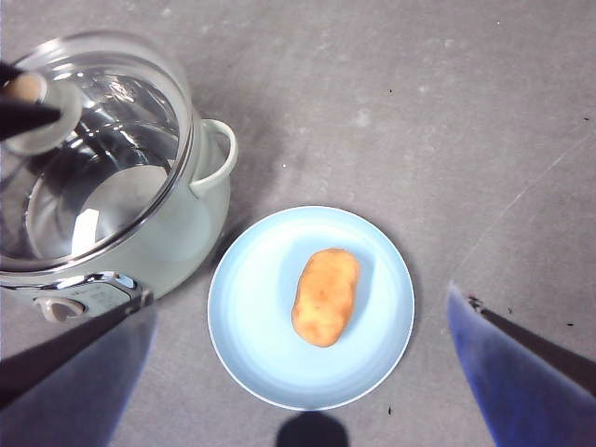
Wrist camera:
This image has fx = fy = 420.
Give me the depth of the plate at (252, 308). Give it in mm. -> 427mm
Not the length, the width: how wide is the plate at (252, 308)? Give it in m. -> 0.199m
